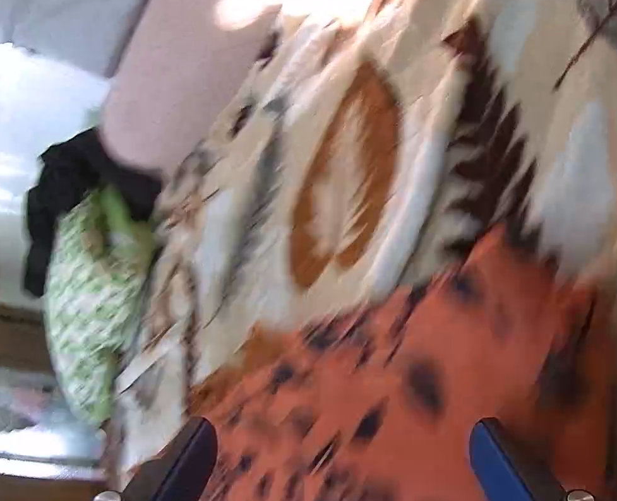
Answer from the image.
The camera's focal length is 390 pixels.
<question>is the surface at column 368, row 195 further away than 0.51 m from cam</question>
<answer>No</answer>
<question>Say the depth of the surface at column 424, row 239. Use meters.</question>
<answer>I'd say 0.189 m.</answer>
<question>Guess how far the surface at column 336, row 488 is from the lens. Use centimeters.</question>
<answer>15.9 cm or so.</answer>
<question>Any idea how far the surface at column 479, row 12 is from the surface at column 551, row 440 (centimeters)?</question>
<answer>Somewhere around 21.9 cm.</answer>
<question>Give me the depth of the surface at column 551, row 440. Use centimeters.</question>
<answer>About 8.7 cm from the camera.</answer>
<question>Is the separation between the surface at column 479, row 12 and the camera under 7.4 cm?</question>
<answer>No</answer>
